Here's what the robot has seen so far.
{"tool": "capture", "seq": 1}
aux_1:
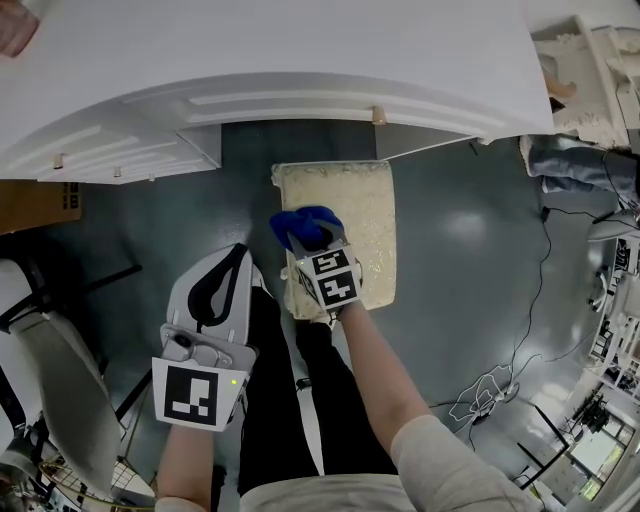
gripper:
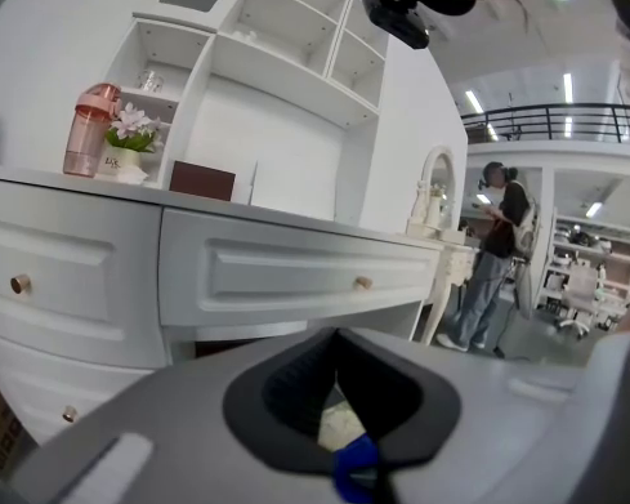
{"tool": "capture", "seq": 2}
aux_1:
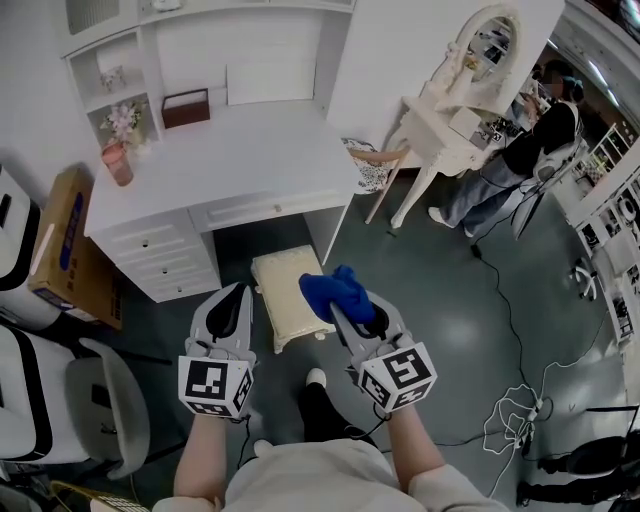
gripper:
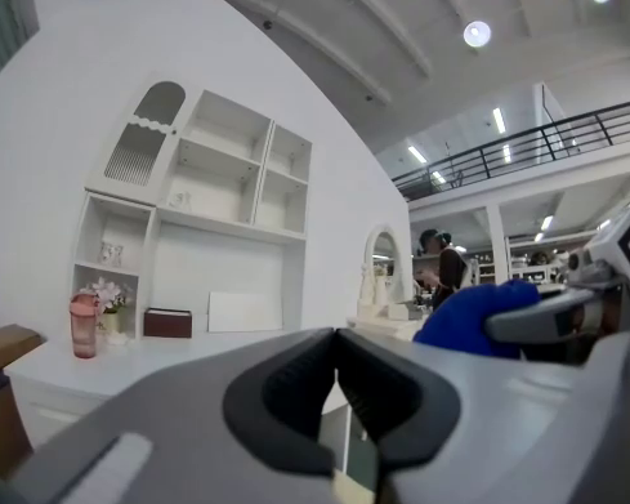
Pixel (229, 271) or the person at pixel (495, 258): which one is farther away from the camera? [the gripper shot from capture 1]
the person at pixel (495, 258)
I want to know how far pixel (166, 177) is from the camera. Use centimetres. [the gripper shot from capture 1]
46.3 cm
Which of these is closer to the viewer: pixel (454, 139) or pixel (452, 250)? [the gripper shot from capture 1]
pixel (452, 250)
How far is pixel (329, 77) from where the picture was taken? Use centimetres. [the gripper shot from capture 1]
54.7 cm
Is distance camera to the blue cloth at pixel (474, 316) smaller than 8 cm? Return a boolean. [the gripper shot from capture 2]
false
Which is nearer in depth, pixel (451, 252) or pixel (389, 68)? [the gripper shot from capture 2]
pixel (451, 252)
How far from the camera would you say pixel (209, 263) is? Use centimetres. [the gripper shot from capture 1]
21.9 cm
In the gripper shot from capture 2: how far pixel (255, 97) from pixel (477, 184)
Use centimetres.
406.7 cm
